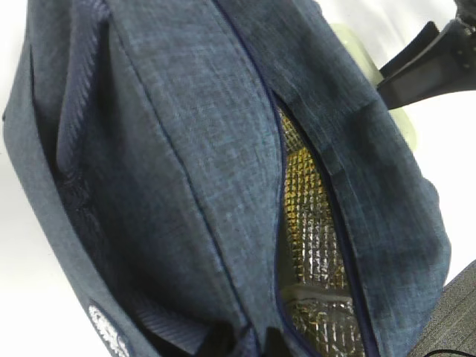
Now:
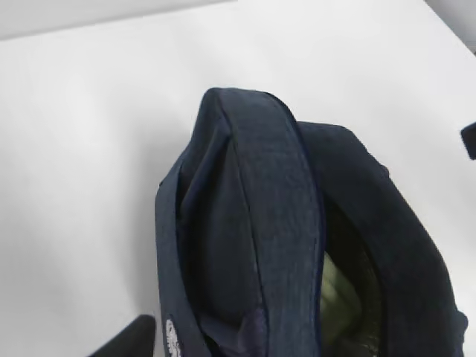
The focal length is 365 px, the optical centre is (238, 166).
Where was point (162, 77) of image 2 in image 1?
out of view
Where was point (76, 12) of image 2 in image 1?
out of view
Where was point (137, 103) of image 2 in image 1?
out of view
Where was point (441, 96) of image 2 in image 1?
out of view
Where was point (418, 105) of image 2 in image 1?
out of view
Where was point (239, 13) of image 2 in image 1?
out of view
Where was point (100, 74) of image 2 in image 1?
out of view
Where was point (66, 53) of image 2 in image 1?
out of view
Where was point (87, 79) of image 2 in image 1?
out of view
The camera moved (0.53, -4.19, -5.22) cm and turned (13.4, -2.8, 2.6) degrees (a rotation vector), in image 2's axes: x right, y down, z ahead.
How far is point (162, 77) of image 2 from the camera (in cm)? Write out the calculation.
In image 1: out of view, so can't triangulate
Depth ≈ 48.6 cm
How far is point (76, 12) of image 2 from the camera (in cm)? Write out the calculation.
In image 1: out of view, so can't triangulate
Depth ≈ 46.7 cm
